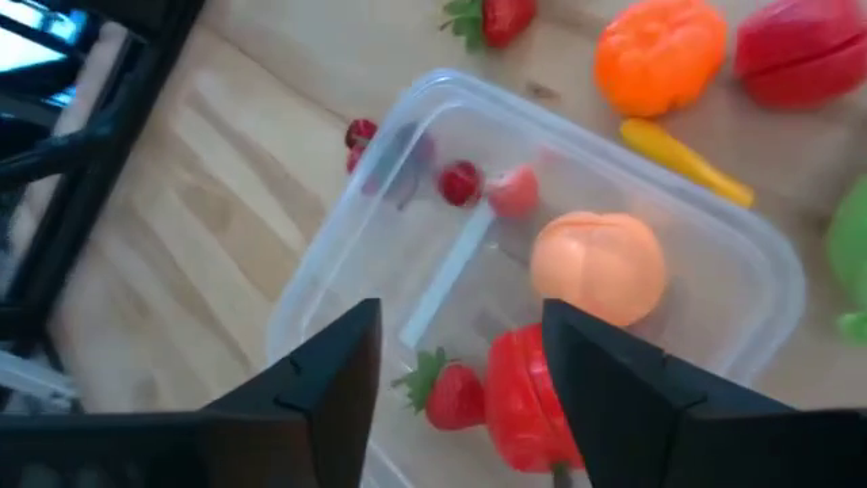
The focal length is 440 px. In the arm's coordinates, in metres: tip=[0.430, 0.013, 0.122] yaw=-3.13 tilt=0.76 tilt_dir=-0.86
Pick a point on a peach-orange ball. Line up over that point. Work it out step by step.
Peach-orange ball: pixel (596, 265)
Going straight down, the gripper lands at: (589, 323)
Offset right in the picture ≈ 0.014 m
Offset up in the picture ≈ 0.022 m
Picture right, in the arm's axes = (cos(yaw), sin(yaw)) = (cos(-3.13), sin(-3.13)) = (-1.000, -0.012)
Picture up, in the arm's axes = (-sin(yaw), cos(yaw)) = (0.012, -1.000)
Move = offset right × picture right + offset up × picture up = 0.014 × (-1.000, -0.012) + 0.022 × (0.012, -1.000) = (-0.014, -0.022) m
Target = tip + move = (0.430, 0.013) + (-0.014, -0.022) = (0.416, -0.009) m
Distance to move = √((-0.014)² + (-0.022)²) = 0.026 m
Lined up before moving (within 0.02 m)? 0.026 ≥ 0.02, so no
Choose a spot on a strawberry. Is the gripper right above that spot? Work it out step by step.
Strawberry: pixel (454, 395)
Going straight down, the gripper lands at: (589, 323)
Offset right in the picture ≈ -0.057 m
Offset up in the picture ≈ -0.034 m
Picture right, in the arm's axes = (cos(yaw), sin(yaw)) = (cos(-3.13), sin(-3.13)) = (-1.000, -0.012)
Picture up, in the arm's axes = (-sin(yaw), cos(yaw)) = (0.012, -1.000)
Move = offset right × picture right + offset up × picture up = -0.057 × (-1.000, -0.012) + (-0.034) × (0.012, -1.000) = (0.057, 0.035) m
Target = tip + move = (0.430, 0.013) + (0.057, 0.035) = (0.487, 0.048) m
Distance to move = √(0.057² + 0.035²) = 0.067 m
Lined up (within 0.02 m)? 0.067 ≥ 0.02, so no
